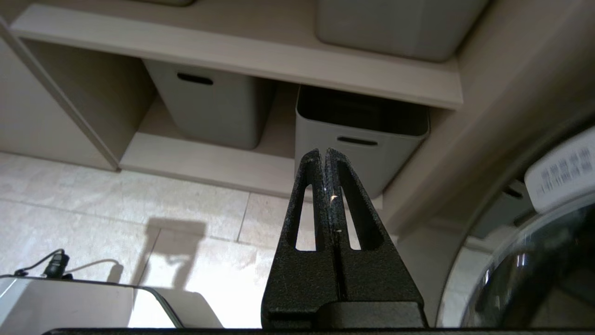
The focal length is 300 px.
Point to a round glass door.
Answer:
[535, 260]

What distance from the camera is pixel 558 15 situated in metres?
0.31

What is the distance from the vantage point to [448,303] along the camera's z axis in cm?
39.5

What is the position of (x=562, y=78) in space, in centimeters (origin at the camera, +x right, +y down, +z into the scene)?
(29.0, -9.6, 33.0)

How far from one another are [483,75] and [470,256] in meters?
0.25

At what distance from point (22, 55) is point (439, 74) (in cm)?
69.9

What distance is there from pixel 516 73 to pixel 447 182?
233mm

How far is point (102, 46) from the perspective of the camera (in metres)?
0.48

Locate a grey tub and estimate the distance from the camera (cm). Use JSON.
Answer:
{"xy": [360, 135], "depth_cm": 56.7}

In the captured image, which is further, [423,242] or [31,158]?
[31,158]

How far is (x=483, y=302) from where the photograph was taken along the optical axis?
1.071 ft

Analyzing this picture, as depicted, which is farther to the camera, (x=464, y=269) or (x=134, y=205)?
(x=134, y=205)

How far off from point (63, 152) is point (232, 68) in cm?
60.1

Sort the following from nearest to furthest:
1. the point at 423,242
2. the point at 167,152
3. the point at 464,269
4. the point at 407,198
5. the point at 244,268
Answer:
1. the point at 464,269
2. the point at 423,242
3. the point at 407,198
4. the point at 244,268
5. the point at 167,152

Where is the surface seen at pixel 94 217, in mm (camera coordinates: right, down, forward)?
(-527, 131, 772)

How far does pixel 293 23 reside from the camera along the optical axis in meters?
0.53

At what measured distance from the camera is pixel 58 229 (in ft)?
2.46

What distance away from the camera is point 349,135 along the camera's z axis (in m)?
0.57

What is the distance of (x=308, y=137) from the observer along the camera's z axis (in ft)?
1.97
